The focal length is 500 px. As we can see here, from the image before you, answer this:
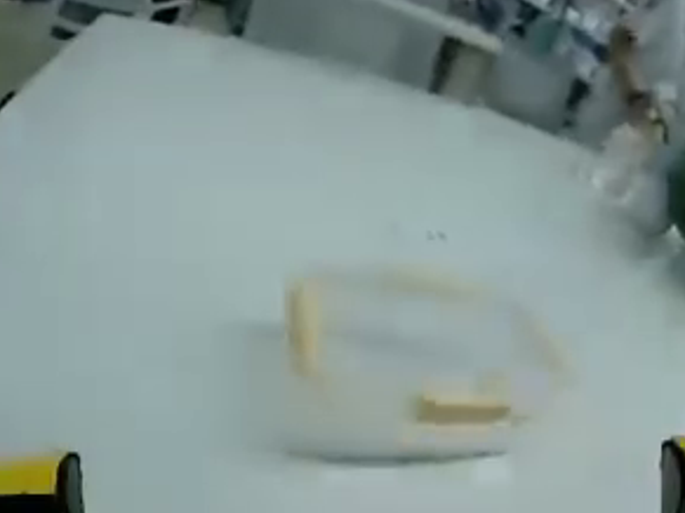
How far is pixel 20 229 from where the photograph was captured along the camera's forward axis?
1.107 ft

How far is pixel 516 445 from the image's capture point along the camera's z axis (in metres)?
0.337

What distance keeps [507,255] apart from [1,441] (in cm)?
53.7

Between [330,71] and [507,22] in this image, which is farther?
[507,22]

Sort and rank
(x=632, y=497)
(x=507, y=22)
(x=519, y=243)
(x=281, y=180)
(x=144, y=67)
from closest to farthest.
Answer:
1. (x=632, y=497)
2. (x=281, y=180)
3. (x=519, y=243)
4. (x=144, y=67)
5. (x=507, y=22)

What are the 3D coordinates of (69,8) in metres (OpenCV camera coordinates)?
(-1.149, -0.993, 1.650)

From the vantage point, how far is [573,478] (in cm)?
32.2

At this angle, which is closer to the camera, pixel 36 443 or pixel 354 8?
pixel 36 443

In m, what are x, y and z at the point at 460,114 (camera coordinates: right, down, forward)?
(0.258, -0.312, 1.046)

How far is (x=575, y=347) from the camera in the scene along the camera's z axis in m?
0.464

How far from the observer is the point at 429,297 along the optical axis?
45.3 cm

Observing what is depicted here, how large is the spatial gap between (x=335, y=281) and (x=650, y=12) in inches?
56.34

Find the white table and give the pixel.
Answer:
[149, 198]

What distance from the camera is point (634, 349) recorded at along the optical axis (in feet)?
1.626

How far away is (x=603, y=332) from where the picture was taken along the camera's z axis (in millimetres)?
501

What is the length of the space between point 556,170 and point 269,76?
60.6 cm

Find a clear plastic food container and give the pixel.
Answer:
(413, 358)

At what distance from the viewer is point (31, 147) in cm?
42.5

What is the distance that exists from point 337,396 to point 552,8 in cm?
461.4
